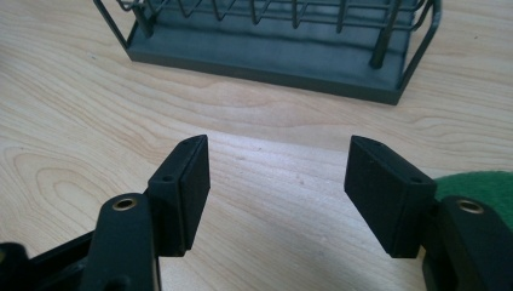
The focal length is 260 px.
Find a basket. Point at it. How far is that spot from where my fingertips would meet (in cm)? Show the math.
Where the fingertips would meet: pixel (276, 160), depth ≈ 11.2 cm
Basket: pixel (272, 49), depth ≈ 20.0 cm
Ahead = object depth - fingertip depth = 20.0 - 11.2 = 8.8 cm
Right of the fingertips ≈ 0.4 cm
Down from the fingertips ≈ -8.0 cm
Straight-line distance = sqrt(ahead^2 + right^2 + down^2) = sqrt(8.8^2 + 0.4^2 + (-8.0)^2) = 11.9 cm
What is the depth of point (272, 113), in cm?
19.1
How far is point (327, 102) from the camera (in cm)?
19.0
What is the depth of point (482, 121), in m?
0.167
